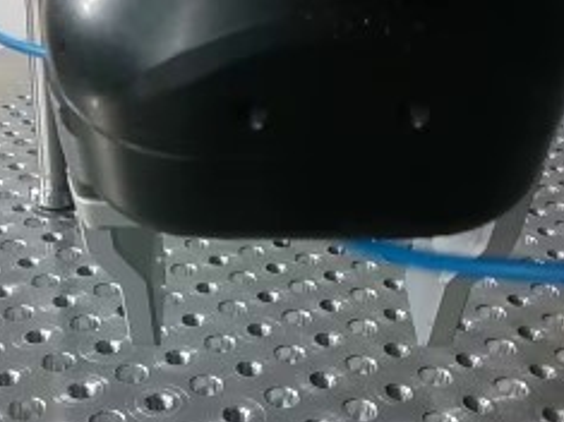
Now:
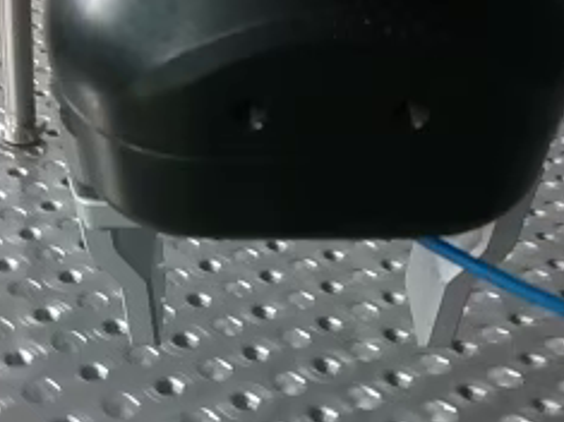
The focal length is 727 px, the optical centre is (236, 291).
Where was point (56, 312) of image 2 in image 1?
[93, 388]
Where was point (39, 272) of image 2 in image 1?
[75, 343]
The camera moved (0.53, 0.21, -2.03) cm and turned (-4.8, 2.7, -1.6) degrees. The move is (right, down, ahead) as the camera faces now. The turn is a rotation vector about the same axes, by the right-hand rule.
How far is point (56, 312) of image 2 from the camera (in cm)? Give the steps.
In image 1: (93, 388)
Lens distortion: small
Corrected for the turn = (93, 388) rotated by (4.8, -2.7, 1.6) degrees = (56, 323)
Parallax in y = 323 - 312 = 11 px
Pixels from centre = 323 - 291 = 32 px
Depth = (focal length * move down - pixels from centre * move ahead) / parallax = (727 * 0.21 - 32 * (-2.03)) / 11 = (152.67 - (-64.96)) / 11 = 217.63 / 11 = 19.8 cm
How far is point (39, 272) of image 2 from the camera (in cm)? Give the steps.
In image 1: (75, 343)
Lens distortion: small
Corrected for the turn = (75, 343) rotated by (4.8, -2.7, 1.6) degrees = (38, 277)
Parallax in y = 277 - 272 = 5 px, too small to triangulate
Estimated depth ≈ 22.2 cm
